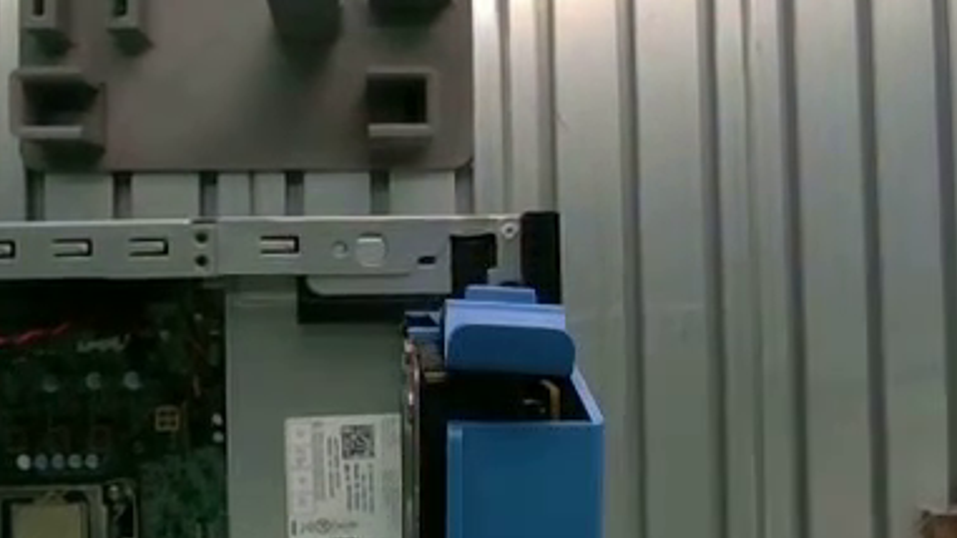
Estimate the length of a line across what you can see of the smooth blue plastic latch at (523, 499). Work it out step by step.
Physical size ≈ 1.9 cm
Opposite edges: (447, 498), (600, 500)
Size in pixels = √((600 − 447)² + (500 − 498)²) = 153 px
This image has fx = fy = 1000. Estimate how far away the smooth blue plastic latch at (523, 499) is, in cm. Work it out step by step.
Distance = focal length × physical size / size in pixels = 1000 × 1.9 / 153 = 12.4 cm
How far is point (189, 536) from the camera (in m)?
0.44
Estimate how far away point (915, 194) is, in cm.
48.2
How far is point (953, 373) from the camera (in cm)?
48.0
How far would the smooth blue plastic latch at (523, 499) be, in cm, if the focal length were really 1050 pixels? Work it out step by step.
Distance = focal length × physical size / size in pixels = 1050 × 1.9 / 153 = 13.0 cm
